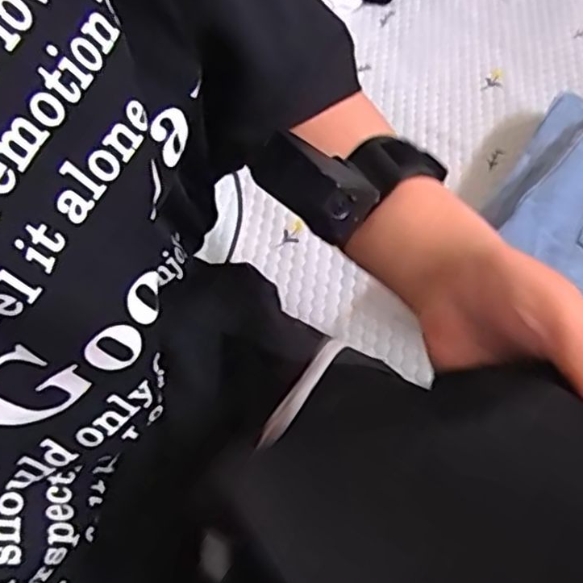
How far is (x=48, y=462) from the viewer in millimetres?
305

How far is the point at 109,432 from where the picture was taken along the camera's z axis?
0.306 m

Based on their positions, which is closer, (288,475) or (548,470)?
(548,470)

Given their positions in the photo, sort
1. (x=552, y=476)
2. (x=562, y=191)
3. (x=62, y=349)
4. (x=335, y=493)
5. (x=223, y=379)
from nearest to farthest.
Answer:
(x=552, y=476) → (x=335, y=493) → (x=62, y=349) → (x=223, y=379) → (x=562, y=191)

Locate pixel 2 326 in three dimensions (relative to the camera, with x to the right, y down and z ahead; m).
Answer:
(-0.102, 0.012, 0.244)

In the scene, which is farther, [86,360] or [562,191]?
[562,191]

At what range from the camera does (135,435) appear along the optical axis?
317 mm

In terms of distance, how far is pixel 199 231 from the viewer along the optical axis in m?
0.426

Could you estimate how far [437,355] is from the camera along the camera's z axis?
296mm

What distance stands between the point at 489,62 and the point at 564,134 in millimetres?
208

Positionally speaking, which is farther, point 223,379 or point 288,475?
point 223,379

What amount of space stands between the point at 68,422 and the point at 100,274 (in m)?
0.078

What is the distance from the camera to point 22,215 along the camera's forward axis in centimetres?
23.1

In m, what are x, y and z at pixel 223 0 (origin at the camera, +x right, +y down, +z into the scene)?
(-0.031, -0.136, 0.302)

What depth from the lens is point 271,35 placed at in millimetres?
332

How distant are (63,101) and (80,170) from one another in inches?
0.97

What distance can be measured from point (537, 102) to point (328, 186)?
0.524 metres

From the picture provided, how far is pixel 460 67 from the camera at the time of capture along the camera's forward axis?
755 mm

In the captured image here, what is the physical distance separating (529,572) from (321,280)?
43.3 centimetres

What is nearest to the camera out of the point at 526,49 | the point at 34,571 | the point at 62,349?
the point at 62,349

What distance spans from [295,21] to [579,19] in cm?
58.1

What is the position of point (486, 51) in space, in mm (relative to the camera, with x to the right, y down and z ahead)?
(242, -298, 768)

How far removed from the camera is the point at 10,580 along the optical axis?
0.287 meters
